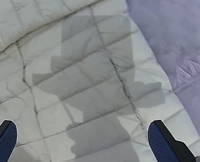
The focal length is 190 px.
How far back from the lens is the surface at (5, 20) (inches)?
~12.0 inches.
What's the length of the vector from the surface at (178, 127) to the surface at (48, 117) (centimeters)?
~17.0 centimeters.
